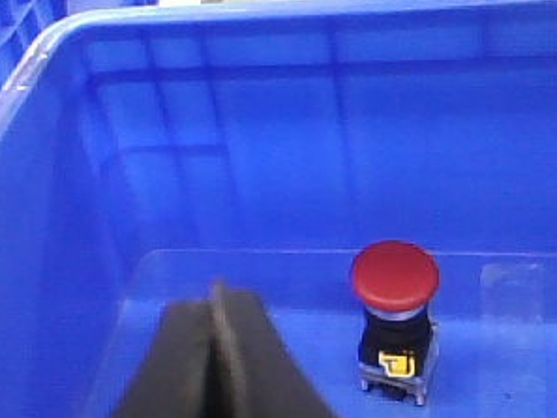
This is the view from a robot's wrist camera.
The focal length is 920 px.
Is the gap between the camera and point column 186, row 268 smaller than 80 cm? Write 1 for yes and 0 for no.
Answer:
1
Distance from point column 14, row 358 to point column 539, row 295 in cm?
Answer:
26.8 cm
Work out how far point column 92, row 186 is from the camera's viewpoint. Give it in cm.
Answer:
49.2 cm
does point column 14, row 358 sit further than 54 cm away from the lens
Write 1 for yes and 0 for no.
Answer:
0
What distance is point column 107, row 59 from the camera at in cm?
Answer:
46.6 cm
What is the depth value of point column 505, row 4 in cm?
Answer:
41.8 cm
